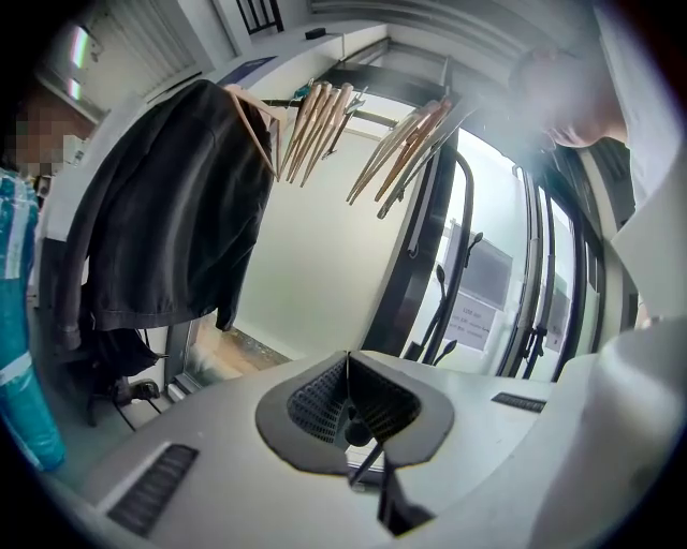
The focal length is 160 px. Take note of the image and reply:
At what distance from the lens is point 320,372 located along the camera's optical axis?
0.255 feet

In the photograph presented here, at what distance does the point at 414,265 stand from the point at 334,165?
0.601 metres

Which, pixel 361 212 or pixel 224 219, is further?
pixel 361 212

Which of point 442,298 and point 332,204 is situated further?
point 332,204

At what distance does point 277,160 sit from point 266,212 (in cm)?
27.8

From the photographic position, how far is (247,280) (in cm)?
65.3

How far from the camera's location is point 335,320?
64.0cm

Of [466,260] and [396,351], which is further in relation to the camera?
[396,351]

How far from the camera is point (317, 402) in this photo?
0.072 metres

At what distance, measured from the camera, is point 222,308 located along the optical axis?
521 millimetres

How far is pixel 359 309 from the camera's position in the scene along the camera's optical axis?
0.641m

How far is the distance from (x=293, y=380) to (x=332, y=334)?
59.8 centimetres

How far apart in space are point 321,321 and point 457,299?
23.50 inches

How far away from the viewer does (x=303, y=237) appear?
66.7cm

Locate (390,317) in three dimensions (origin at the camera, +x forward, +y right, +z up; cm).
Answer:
(55.6, 16.0, -15.7)

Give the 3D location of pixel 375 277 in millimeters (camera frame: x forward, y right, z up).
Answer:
(649, 121, -13)

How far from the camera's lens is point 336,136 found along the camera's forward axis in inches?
14.90

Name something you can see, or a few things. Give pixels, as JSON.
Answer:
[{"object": "black jacket", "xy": [161, 236]}]
